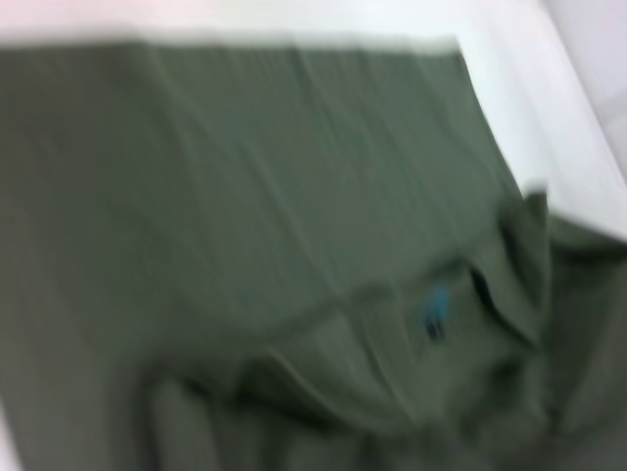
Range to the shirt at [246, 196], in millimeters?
339 millimeters
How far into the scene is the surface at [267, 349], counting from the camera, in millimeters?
305 millimeters
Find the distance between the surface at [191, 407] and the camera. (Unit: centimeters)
27.0 centimeters
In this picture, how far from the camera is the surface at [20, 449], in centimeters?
22.3 centimeters
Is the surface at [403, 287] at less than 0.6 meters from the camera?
yes
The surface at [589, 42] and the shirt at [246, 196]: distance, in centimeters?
67.7 centimeters
